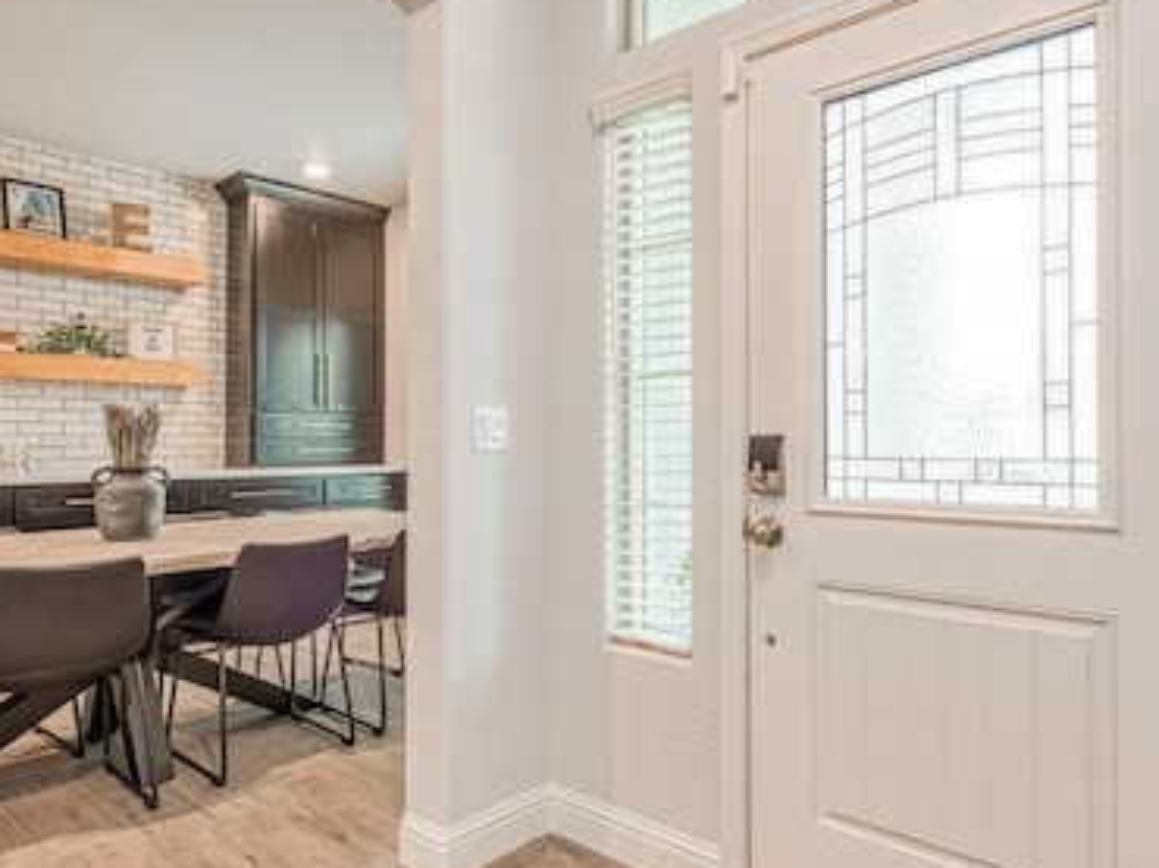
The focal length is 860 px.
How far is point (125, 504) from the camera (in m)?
2.85
